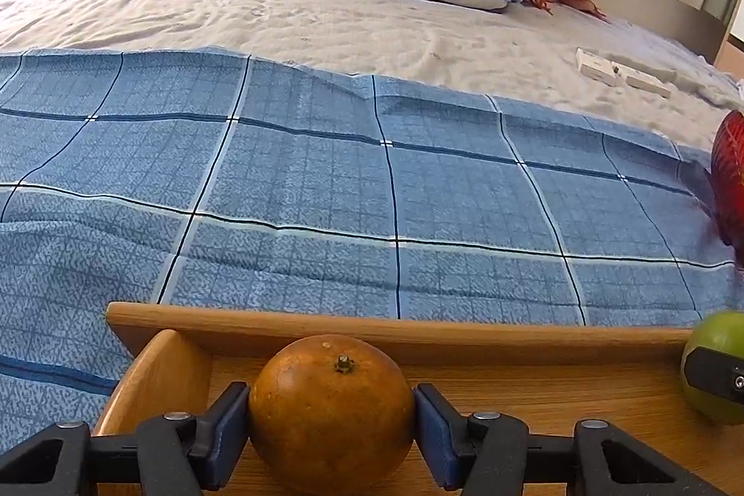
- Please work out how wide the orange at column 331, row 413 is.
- 4.6cm
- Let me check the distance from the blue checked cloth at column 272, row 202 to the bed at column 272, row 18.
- 40.6cm
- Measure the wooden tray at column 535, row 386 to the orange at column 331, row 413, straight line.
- 12.2cm
